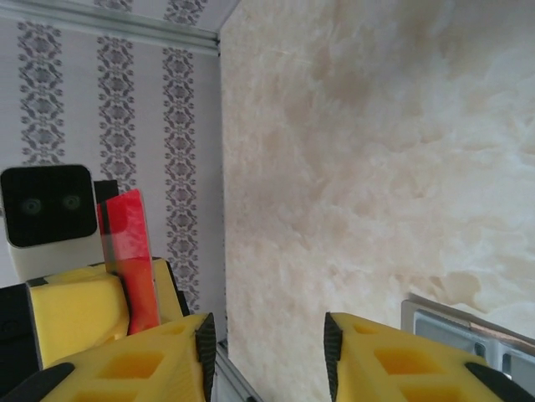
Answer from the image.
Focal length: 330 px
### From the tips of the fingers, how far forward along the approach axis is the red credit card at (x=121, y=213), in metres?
0.028 metres

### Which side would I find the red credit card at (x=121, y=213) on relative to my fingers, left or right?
left

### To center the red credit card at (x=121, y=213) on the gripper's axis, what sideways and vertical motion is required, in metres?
left: 0.049 metres / up: 0.022 metres

